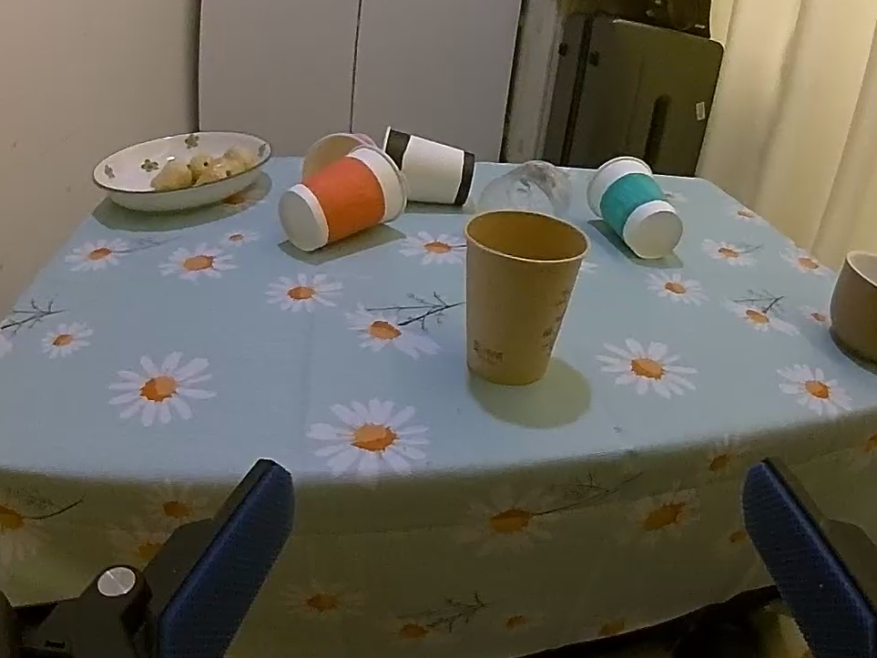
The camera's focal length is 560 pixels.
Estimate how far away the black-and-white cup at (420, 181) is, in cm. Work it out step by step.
True span ≈ 6.6 cm
Endpoints: (414, 204), (433, 141)
Span in pixels = √((433 − 414)² + (204 − 141)²) = 66 px
Depth = focal length × true span / span in pixels = 560 × 6.6 / 66 = 56.0 cm
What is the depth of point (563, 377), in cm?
35.1
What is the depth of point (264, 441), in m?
0.263
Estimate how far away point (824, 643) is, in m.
0.070
